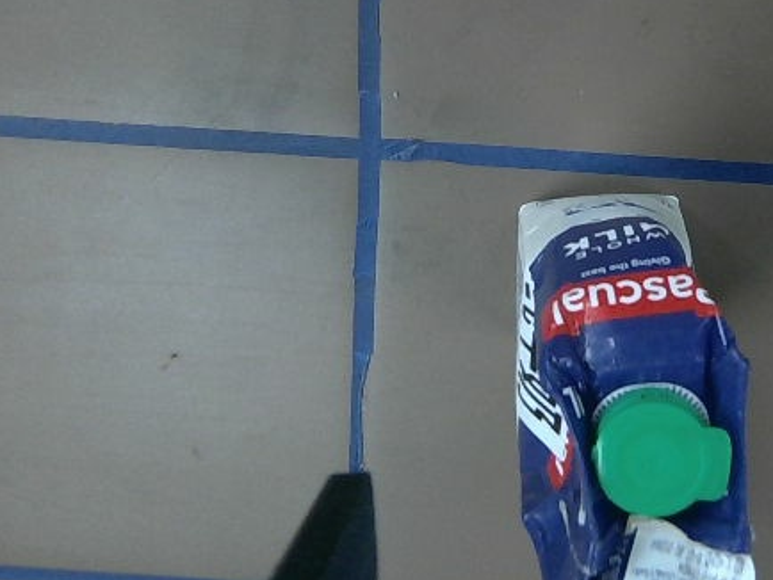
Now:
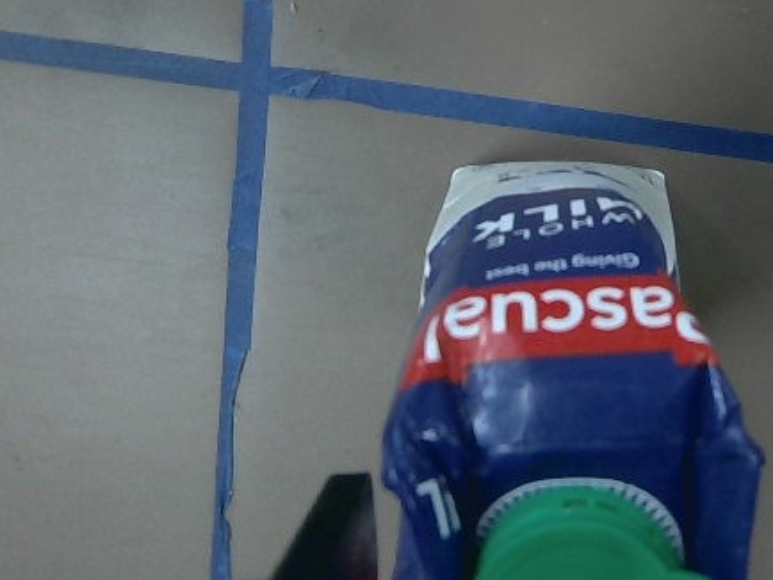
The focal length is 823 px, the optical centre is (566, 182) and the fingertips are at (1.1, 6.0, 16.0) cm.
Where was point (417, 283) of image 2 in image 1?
[508, 289]
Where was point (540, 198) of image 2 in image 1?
[602, 225]
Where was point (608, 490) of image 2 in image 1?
[665, 388]
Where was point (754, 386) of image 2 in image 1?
[759, 354]
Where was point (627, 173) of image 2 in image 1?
[652, 200]
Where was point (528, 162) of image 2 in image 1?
[578, 197]
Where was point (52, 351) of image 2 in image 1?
[221, 365]
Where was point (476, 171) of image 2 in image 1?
[540, 206]
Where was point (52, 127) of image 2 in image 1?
[219, 195]
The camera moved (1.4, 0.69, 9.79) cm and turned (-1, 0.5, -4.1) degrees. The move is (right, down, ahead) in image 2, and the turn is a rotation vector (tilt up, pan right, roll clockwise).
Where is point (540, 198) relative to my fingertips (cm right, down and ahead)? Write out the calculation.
Same point in image 1: (602, 225)
Lens distortion: small
Without the rotation = (602, 225) rotated by (1, -0.5, 4.1) degrees = (592, 213)
Parallax in x = 592 − 540 = 52 px
Pixels from centre = 592 − 566 = 26 px
Depth = (focal length × move right − pixels from centre × move ahead) / parallax = (823 × 1.4 − 26 × 9.79) / 52 = (1152.2 − 254.54) / 52 = 897.66 / 52 = 17.3 cm
Right of the camera = (x − centre x) × depth / focal length = (540 − 566) × 17.3 / 823 = -0.5 cm
Down from the camera = (y − centre y) × depth / focal length = (198 − 182) × 17.3 / 823 = 0.3 cm
From the fingertips = (right, down, depth) − fingertips = (-0.5, 0.3, 17.3) − (1.1, 6.0, 16.0) = (-1.6, -5.7, 1.3) cm
Is that point where the fingertips would close? no
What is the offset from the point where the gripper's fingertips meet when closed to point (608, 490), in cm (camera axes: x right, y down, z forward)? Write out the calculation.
Same point in image 1: (665, 388)
Lens distortion: small
Without the rotation = (665, 388) rotated by (1, -0.5, 4.1) degrees = (643, 379)
Parallax in y = 379 − 490 = -111 px
Pixels from centre = 379 − 182 = 197 px
Depth = (focal length × move down − pixels from centre × move ahead) / parallax = (823 × 0.69 − 197 × 9.79) / (-111) = (567.87 − 1928.63) / (-111) = -1360.76 / (-111) = 12.3 cm
Right of the camera = (x − centre x) × depth / focal length = (608 − 566) × 12.3 / 823 = 0.6 cm
Down from the camera = (y − centre y) × depth / focal length = (490 − 182) × 12.3 / 823 = 4.6 cm
From the fingertips = (right, down, depth) − fingertips = (0.6, 4.6, 12.3) − (1.1, 6.0, 16.0) = (-0.5, -1.4, -3.7) cm
Is that point where the fingertips would close? maybe
